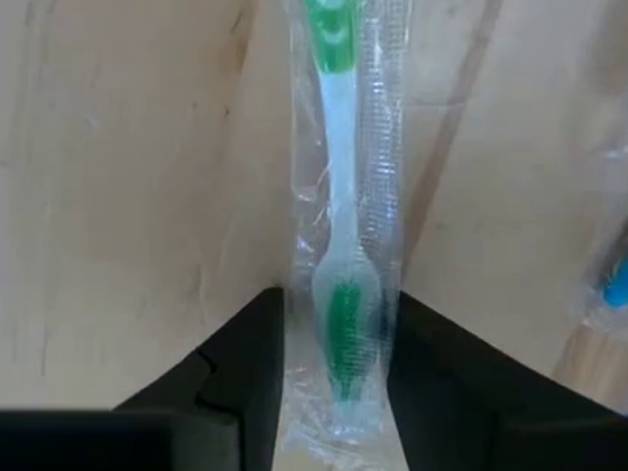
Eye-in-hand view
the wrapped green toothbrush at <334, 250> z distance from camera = 4.0 inches
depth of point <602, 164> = 4.1 inches
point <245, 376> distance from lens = 2.6 inches
